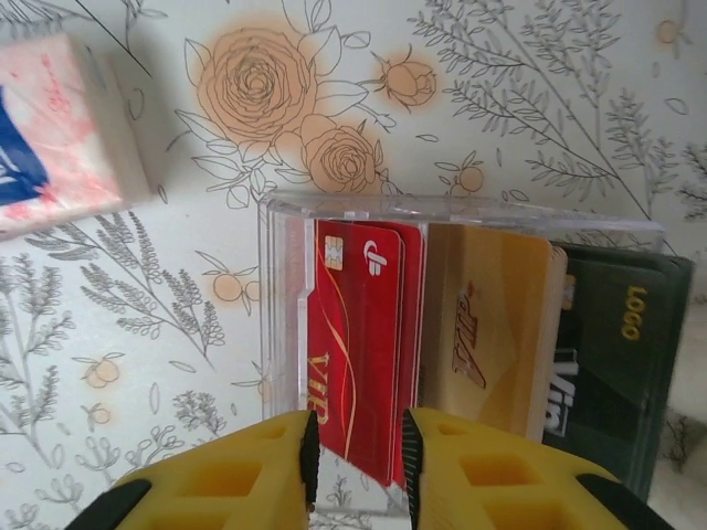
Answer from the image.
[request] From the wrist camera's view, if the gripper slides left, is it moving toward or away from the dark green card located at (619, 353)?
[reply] away from
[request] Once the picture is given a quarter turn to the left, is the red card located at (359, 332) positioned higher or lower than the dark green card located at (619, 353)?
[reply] lower
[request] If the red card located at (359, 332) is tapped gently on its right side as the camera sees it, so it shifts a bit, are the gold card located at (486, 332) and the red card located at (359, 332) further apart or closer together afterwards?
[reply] further apart
